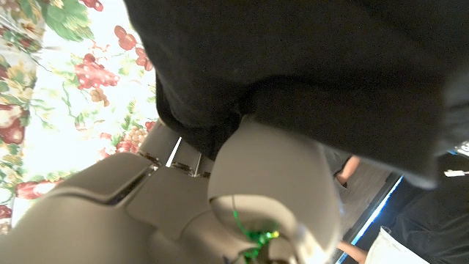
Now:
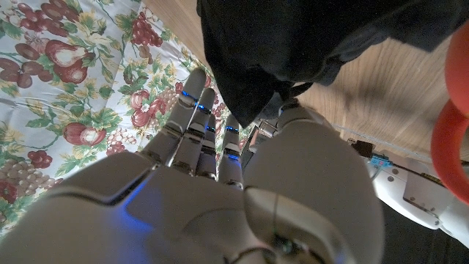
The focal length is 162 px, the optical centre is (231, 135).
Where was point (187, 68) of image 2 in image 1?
hidden
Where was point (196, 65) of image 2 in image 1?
hidden
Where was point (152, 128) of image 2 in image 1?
hidden
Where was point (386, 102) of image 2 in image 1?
out of view
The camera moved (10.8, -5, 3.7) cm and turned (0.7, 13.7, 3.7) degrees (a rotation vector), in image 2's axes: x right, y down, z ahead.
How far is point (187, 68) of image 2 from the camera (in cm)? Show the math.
Match in image 1: hidden, so can't triangulate
Depth by eye: about 59.9 cm
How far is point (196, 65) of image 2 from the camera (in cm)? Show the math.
Match in image 1: hidden, so can't triangulate
Depth by eye: about 62.0 cm
